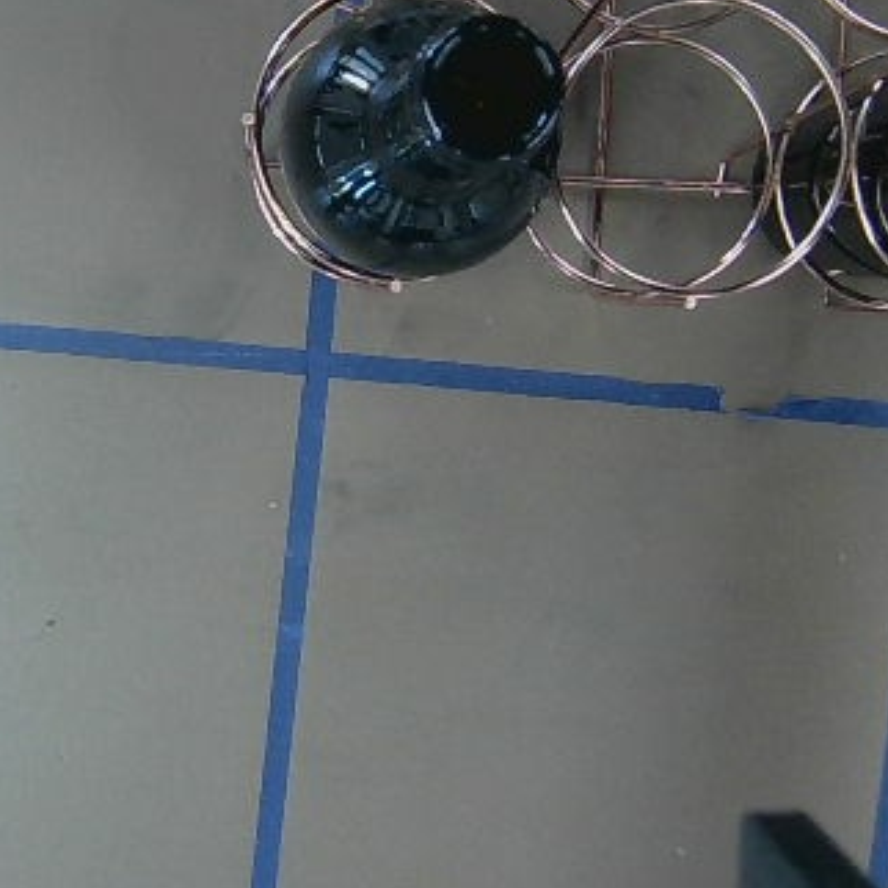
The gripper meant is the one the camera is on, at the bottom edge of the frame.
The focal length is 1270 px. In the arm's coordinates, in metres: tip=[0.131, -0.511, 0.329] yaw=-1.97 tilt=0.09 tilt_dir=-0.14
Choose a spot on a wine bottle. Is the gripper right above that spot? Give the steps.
Wine bottle: pixel (420, 111)
Where the gripper would land: (302, 527)
Gap right in the image ≈ 0.019 m
Gap up in the image ≈ 0.107 m
Image right, in the arm's axes = (cos(yaw), sin(yaw)) = (cos(-1.97), sin(-1.97)) = (-0.389, -0.921)
Image up, in the arm's axes = (-sin(yaw), cos(yaw)) = (0.921, -0.389)
Move = gap right × image right + gap up × image up = 0.019 × (-0.389, -0.921) + 0.107 × (0.921, -0.389) = (0.091, -0.059) m
New position = tip + move = (0.131, -0.511) + (0.091, -0.059) = (0.222, -0.570) m
Length of the move = √(0.091² + (-0.059)²) = 0.108 m
Lined up (within 0.02 m)? 0.108 ≥ 0.02, so no
